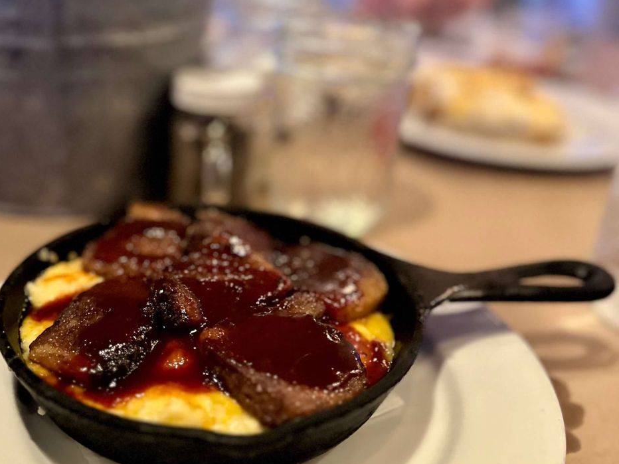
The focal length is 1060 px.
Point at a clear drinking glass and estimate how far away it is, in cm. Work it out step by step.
Position in the image: (338, 119)
Edge pixels: (323, 222), (355, 22)
Apparent size = sqrt((355 - 323)^2 + (222 - 22)^2) = 203 px
Physical size ≈ 12.8 cm
Distance = focal length * physical size / apparent size = 1060 * 12.8 / 203 = 66.8 cm
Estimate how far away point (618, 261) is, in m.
0.573
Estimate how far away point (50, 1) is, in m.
0.566
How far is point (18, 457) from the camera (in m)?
0.410
